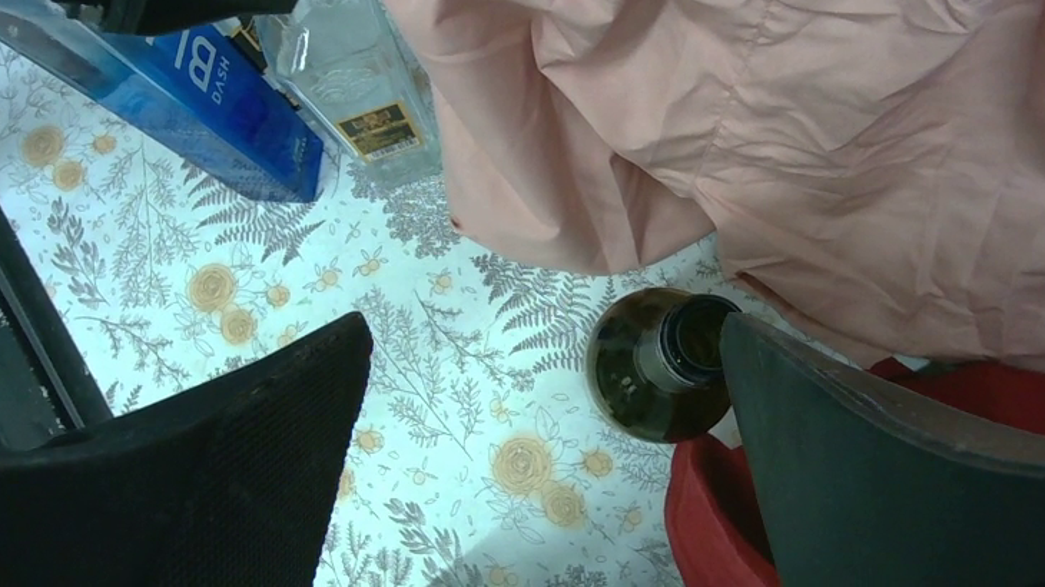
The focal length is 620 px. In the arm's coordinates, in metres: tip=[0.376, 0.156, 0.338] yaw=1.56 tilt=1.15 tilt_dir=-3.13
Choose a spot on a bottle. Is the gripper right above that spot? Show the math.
Bottle: pixel (640, 401)
Going straight down, the gripper lands at: (571, 393)
Offset right in the image: about 0.034 m
Offset up in the image: about -0.014 m
Image right, in the arm's axes = (cos(yaw), sin(yaw)) = (cos(1.56), sin(1.56)) = (0.011, 1.000)
Image up, in the arm's axes = (-sin(yaw), cos(yaw)) = (-1.000, 0.011)
Move = offset right * image right + offset up * image up = 0.034 * (0.011, 1.000) + (-0.014) * (-1.000, 0.011) = (0.014, 0.034) m
New position = tip + move = (0.376, 0.156) + (0.014, 0.034) = (0.390, 0.190) m
Length of the move = sqrt(0.014^2 + 0.034^2) = 0.037 m
Lined up (within 0.02 m)? 0.037 >= 0.02, so no
